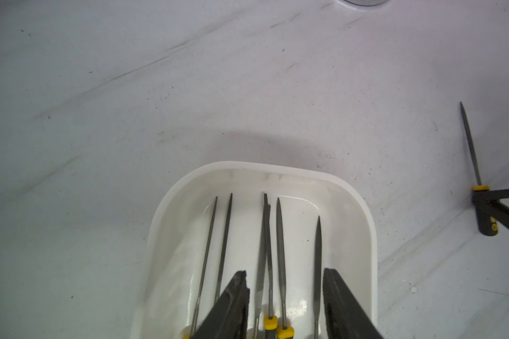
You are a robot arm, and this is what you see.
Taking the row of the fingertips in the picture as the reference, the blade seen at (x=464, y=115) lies above it.
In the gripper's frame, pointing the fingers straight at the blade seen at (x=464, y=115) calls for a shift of 26.8 cm to the right and 2.8 cm up.
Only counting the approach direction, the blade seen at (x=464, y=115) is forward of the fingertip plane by 21.9 cm.
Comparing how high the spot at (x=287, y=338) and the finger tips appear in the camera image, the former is lower.
